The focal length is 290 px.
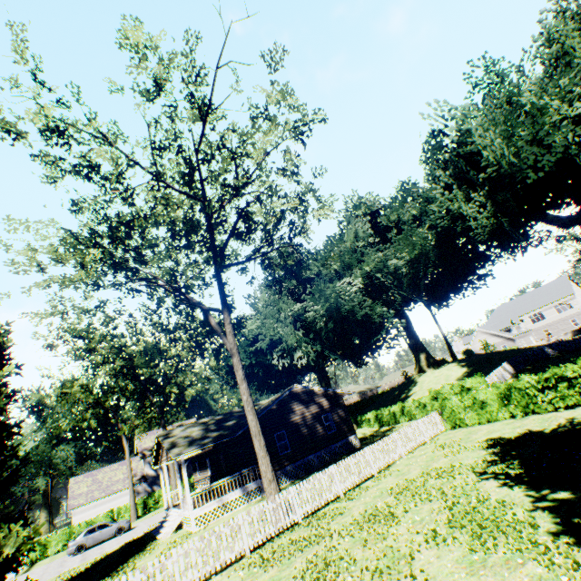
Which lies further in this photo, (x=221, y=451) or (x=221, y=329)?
(x=221, y=451)

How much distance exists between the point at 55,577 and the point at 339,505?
21.8m

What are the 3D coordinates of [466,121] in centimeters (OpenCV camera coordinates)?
(1438, -1386, 2378)

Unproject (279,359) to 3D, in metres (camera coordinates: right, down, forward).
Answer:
(-1.35, 8.29, 34.66)

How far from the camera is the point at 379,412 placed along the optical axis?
33.7 m

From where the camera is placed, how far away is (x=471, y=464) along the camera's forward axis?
12.0 meters

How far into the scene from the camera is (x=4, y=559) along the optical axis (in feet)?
39.1

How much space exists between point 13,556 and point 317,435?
1899 centimetres

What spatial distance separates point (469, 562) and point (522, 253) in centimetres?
2372

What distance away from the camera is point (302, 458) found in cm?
2341

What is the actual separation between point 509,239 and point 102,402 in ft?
155

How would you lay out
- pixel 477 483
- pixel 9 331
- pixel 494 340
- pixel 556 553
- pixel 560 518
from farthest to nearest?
pixel 494 340
pixel 9 331
pixel 477 483
pixel 560 518
pixel 556 553

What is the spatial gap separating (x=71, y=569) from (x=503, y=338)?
7263 cm

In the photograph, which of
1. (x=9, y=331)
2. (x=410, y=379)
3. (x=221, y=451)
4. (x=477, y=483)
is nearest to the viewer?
(x=477, y=483)

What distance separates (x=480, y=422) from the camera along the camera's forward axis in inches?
702

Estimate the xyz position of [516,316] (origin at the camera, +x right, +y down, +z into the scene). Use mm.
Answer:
(51933, 5956, 66875)

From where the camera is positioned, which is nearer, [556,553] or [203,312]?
[556,553]

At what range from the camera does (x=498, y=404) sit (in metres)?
16.8

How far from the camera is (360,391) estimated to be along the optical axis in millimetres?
73438

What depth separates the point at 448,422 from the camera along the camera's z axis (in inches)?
755

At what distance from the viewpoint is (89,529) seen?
26.5m

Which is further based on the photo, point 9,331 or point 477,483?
point 9,331

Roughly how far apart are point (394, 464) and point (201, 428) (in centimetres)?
1522
